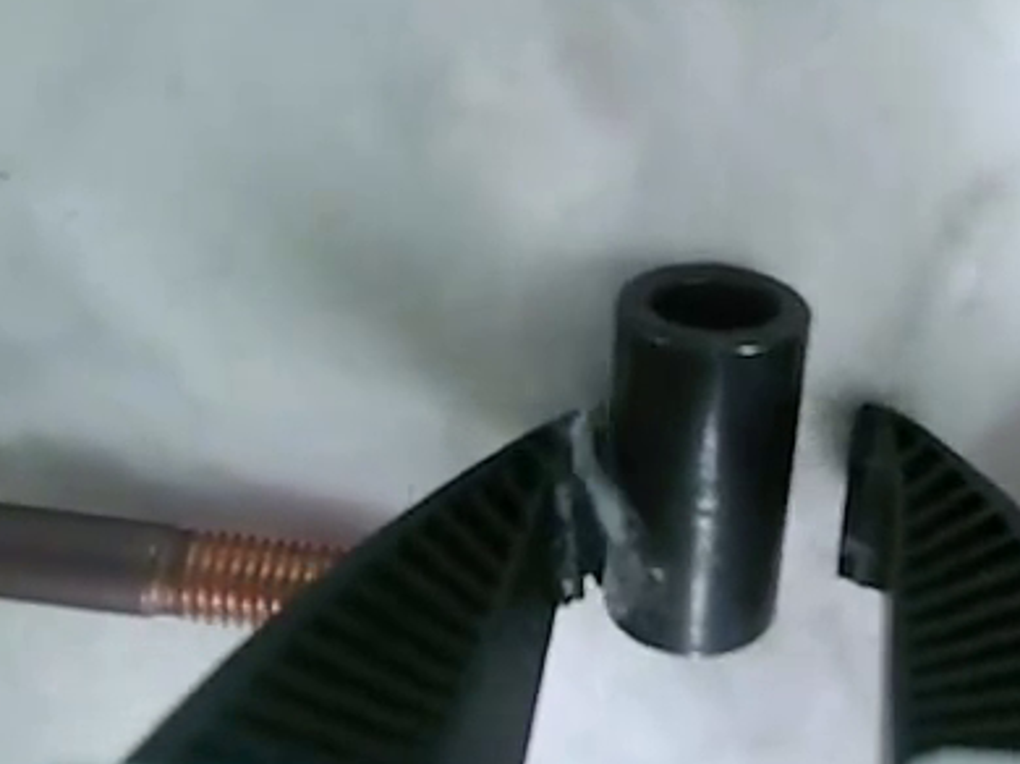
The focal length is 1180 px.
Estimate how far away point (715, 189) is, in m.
0.138
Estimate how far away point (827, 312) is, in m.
0.145
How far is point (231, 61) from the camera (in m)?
0.131
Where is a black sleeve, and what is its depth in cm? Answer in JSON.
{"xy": [710, 409], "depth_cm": 12.1}
